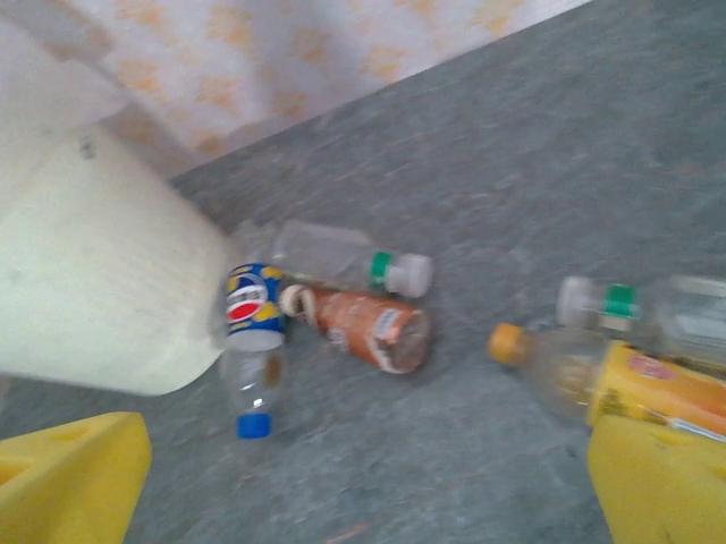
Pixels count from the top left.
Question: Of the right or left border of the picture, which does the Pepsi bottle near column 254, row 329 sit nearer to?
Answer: Left

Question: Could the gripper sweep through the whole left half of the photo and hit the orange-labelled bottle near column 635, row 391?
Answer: No

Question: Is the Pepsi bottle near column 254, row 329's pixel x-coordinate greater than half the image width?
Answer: No

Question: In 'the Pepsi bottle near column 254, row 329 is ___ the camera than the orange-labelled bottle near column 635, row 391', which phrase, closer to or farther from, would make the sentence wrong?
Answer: Closer to

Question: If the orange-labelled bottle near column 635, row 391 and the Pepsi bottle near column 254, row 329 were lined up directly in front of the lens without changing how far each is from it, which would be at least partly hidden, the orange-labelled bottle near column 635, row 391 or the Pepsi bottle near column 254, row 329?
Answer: The Pepsi bottle

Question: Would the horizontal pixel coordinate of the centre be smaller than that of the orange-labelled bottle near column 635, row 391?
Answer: Yes

